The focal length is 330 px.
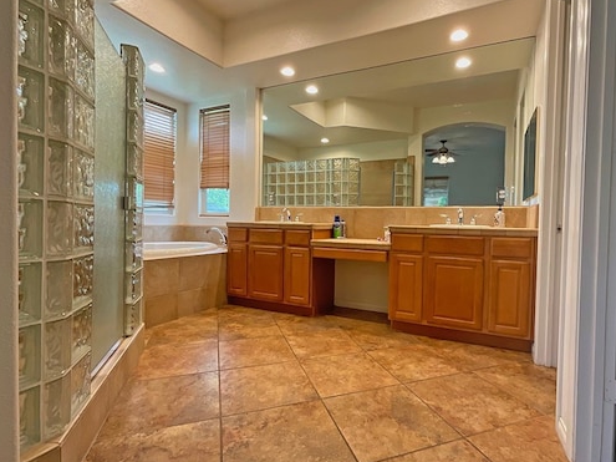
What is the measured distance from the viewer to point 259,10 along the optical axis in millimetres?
3101

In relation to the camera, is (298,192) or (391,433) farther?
(298,192)

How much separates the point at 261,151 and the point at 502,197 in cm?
261

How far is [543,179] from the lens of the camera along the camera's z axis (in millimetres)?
1970

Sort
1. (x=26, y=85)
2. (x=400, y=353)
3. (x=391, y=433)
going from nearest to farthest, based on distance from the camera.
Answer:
(x=26, y=85) < (x=391, y=433) < (x=400, y=353)

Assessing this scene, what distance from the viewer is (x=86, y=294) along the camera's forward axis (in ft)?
4.82

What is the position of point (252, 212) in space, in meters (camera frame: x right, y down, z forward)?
(-0.63, -0.22, 3.95)

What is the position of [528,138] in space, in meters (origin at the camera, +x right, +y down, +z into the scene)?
(1.78, -0.74, 2.50)

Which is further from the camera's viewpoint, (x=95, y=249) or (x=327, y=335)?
(x=327, y=335)

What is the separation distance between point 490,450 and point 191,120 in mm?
4596

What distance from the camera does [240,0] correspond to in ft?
9.81

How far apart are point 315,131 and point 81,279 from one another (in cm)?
284

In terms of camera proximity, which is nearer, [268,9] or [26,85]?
[26,85]

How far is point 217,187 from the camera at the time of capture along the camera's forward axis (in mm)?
4323

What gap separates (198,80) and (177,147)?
3.68 ft

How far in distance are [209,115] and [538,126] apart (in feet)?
12.1

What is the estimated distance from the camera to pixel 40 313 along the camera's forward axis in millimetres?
1148

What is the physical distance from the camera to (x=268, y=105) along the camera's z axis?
3917 millimetres

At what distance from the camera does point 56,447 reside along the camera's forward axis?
1.15 metres

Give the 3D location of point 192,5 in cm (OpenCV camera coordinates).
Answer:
(-101, -200, 302)

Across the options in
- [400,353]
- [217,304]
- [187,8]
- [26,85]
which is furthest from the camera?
[217,304]

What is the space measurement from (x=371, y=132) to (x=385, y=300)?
1719 mm

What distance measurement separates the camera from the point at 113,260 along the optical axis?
1.92m
